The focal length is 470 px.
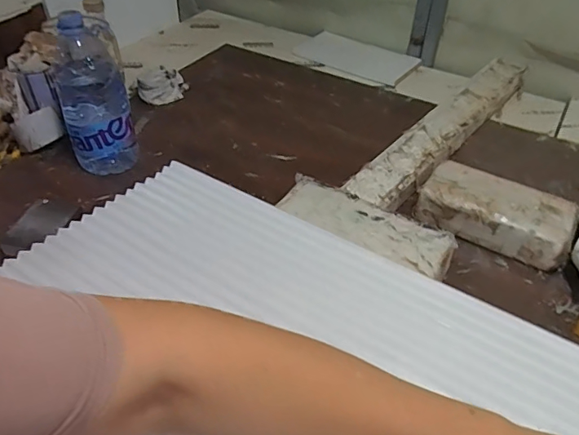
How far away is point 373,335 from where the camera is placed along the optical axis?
0.461 metres

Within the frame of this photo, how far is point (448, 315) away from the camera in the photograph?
0.464 meters

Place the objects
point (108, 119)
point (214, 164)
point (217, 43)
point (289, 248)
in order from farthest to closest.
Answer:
point (217, 43) → point (214, 164) → point (108, 119) → point (289, 248)

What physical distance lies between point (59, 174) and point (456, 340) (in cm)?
73.7

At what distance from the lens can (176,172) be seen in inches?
25.74

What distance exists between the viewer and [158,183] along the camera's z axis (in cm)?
63.5

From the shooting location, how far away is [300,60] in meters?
1.300

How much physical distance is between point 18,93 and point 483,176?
3.152 feet

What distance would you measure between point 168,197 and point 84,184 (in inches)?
11.66

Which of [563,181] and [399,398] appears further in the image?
[563,181]

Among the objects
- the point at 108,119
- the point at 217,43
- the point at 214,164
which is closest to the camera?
the point at 108,119

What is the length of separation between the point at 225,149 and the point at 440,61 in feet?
2.188

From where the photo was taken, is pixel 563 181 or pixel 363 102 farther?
pixel 363 102

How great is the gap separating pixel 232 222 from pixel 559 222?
0.456 meters

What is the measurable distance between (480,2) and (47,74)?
0.982 meters

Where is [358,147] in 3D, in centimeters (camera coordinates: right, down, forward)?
(12.8, -13.1, 88.1)

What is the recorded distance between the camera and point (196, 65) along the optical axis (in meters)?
1.265

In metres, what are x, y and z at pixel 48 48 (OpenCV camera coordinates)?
(-0.532, -0.373, 1.041)

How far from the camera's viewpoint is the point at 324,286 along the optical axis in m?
0.500

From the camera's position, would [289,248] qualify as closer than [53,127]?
Yes

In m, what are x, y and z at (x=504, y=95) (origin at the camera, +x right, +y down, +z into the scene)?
(0.467, -0.266, 1.030)

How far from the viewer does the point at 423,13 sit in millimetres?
1203

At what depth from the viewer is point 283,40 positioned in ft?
4.576
